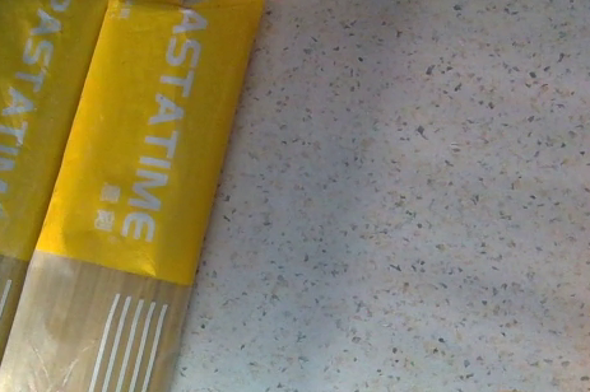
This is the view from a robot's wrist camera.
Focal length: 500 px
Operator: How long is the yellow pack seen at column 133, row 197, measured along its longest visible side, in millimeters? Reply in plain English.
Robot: A ruler laid along the yellow pack seen at column 133, row 197 would read about 128 mm.
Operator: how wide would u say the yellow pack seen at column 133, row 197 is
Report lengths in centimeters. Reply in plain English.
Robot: Edge to edge, the yellow pack seen at column 133, row 197 spans 7.5 cm.
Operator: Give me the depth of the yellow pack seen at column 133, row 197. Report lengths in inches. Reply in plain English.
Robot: Relative to the camera, the yellow pack seen at column 133, row 197 sits at a depth of 9.1 in.
